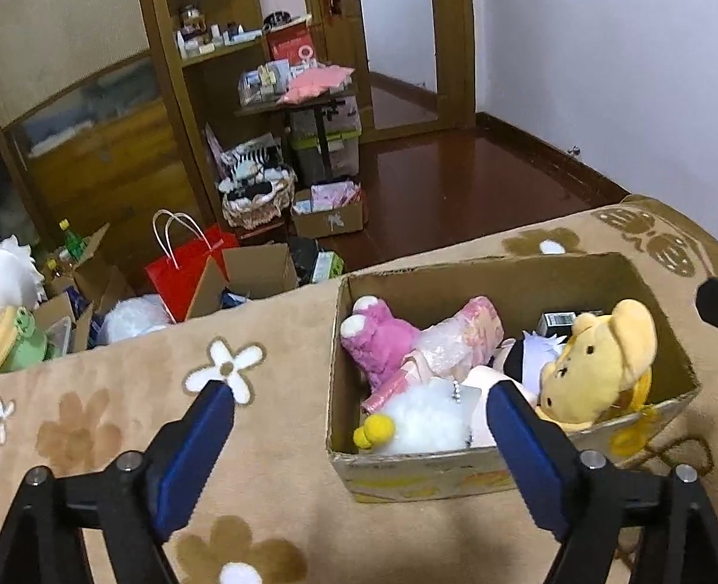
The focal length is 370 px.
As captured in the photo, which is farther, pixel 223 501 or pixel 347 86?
pixel 347 86

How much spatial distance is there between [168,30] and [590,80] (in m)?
1.58

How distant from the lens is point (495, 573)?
189 millimetres

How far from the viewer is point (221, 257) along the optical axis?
823mm

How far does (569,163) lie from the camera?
56.71 inches

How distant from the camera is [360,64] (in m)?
1.56

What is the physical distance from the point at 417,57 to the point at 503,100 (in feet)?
1.74

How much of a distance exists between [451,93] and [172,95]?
1.53 metres

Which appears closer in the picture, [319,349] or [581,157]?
[319,349]

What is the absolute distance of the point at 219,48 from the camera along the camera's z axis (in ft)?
2.92

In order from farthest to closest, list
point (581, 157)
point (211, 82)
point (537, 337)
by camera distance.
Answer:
point (581, 157) → point (211, 82) → point (537, 337)

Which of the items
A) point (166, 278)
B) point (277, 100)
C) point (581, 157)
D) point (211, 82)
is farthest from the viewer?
point (581, 157)

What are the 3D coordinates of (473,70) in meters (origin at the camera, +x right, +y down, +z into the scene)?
(0.656, -1.267, 1.748)

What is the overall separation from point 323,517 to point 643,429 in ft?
0.76

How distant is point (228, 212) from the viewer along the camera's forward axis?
3.755 feet

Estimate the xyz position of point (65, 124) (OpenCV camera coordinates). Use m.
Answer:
(-1.049, -0.589, 0.880)

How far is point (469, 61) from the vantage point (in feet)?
5.59

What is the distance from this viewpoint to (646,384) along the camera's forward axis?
0.547 feet

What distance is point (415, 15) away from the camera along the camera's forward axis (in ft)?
4.90

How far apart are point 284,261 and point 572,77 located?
146.1 cm

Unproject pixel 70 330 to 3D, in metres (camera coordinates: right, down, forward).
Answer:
(-0.674, 0.094, 0.656)

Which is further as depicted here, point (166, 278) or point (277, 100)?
point (277, 100)

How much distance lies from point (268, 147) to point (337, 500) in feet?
4.13
